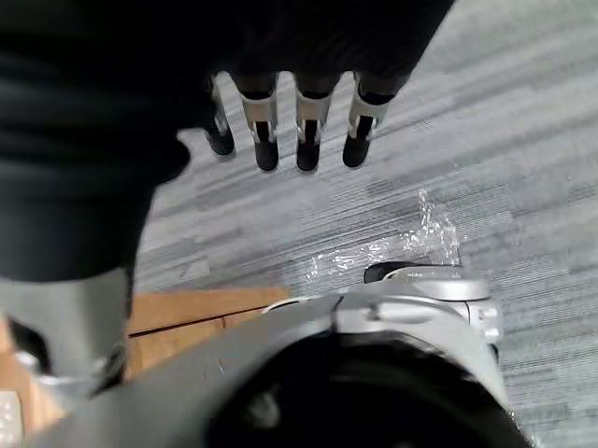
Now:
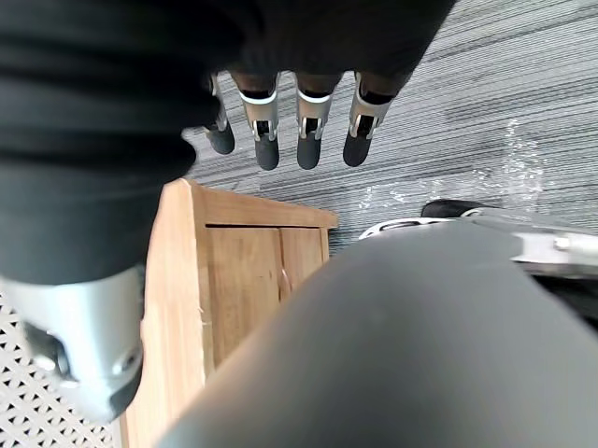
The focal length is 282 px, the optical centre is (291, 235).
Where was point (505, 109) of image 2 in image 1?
[413, 181]
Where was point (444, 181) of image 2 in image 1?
[377, 245]
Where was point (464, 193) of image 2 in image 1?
[397, 254]
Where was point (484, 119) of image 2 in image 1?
[399, 191]
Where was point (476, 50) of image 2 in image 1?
[380, 138]
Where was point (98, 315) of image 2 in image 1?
on the gripper
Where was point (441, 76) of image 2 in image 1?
hidden
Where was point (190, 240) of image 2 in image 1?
hidden
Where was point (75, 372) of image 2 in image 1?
on the gripper
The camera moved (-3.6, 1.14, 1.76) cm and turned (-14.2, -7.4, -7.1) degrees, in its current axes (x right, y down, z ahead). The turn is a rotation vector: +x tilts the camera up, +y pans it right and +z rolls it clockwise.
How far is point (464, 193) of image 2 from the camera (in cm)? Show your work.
In image 1: (397, 254)
Lens distortion: small
Without the rotation = (397, 254) rotated by (14.2, 7.4, 7.1) degrees = (443, 199)
Shift in x = 443 - 464 = -21 px
Pixels from centre = 443 - 291 = 152 px
Depth = (focal length · move right - pixels from centre · move ahead) / shift = (282 · (-3.6) - 152 · 1.76) / (-21) = (-1015.2 - 267.52) / (-21) = -1282.72 / (-21) = 61.1 cm
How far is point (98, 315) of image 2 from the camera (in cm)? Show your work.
In image 1: it moves with the camera, so can't triangulate
Depth by eye ≈ 6.3 cm
